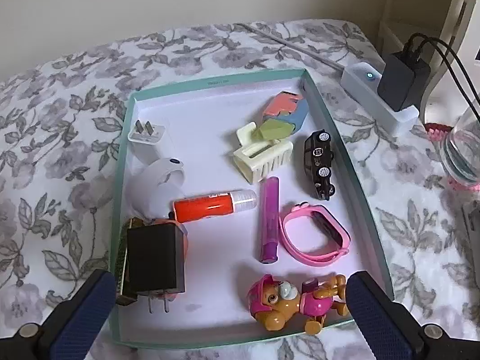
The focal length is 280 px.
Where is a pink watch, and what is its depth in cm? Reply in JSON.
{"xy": [319, 213], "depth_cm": 24.0}
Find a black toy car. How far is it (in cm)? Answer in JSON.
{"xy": [317, 148], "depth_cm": 26.2}
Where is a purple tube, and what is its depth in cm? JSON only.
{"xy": [269, 203], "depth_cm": 25.3}
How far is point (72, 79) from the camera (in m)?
0.43
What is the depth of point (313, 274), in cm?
23.0
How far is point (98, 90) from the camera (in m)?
0.40
